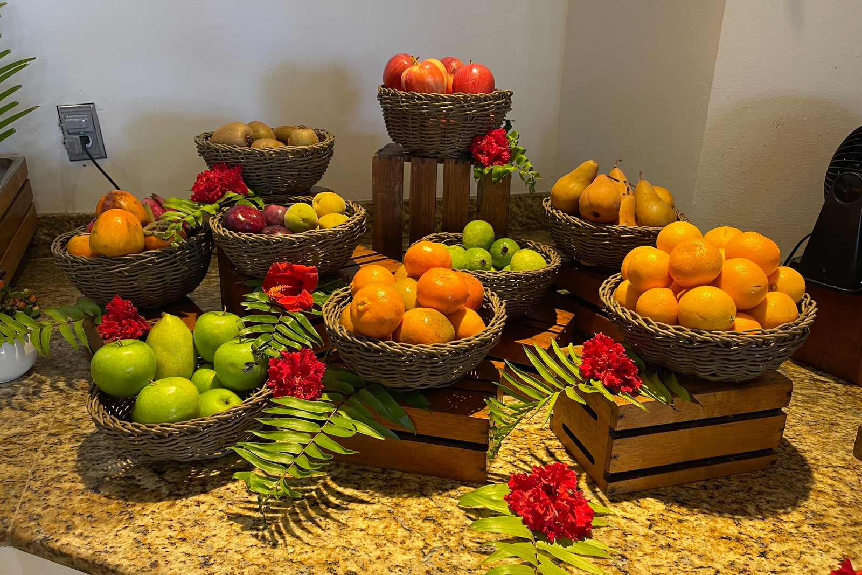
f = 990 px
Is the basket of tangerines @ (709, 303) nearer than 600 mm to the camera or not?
nope
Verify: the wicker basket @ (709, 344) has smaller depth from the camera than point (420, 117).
yep
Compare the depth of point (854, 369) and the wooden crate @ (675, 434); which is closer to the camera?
The wooden crate @ (675, 434) sits closer.
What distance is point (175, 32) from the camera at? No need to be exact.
Looks like 182 cm.
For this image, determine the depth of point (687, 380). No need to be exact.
Estimated at 128 cm.
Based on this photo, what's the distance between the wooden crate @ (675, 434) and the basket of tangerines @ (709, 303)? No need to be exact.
Around 18 cm, point to point.
